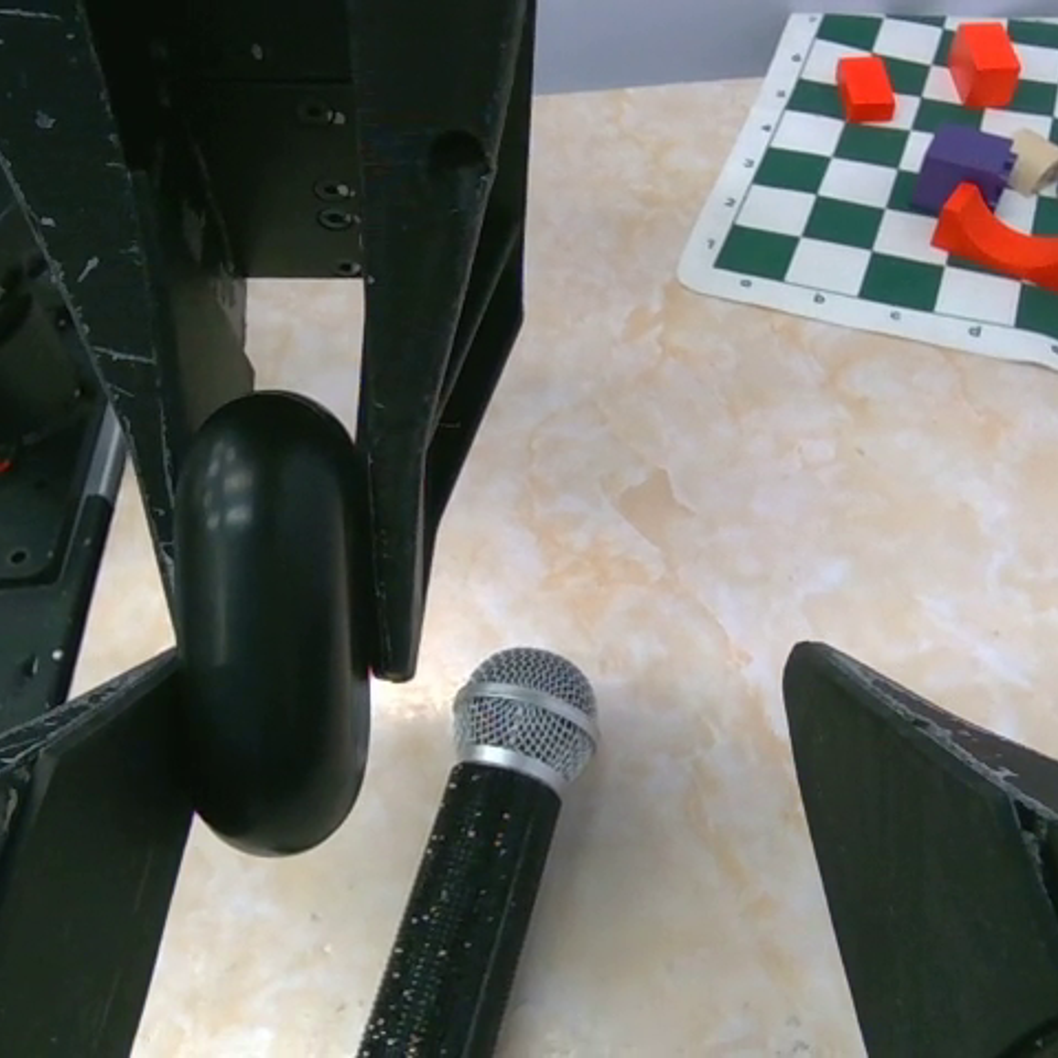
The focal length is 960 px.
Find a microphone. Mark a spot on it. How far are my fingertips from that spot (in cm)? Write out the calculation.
Where the fingertips would meet: pixel (499, 667), depth ≈ 14.9 cm
Microphone: pixel (527, 699), depth ≈ 31.3 cm
Ahead = object depth - fingertip depth = 31.3 - 14.9 = 16.4 cm
Right of the fingertips ≈ 0.5 cm
Down from the fingertips ≈ 3.3 cm
Straight-line distance = √(ahead² + right² + down²) = √(16.4² + 0.5² + 3.3²) = 16.7 cm
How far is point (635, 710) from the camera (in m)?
0.362
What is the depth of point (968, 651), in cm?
36.6
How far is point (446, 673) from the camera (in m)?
0.376
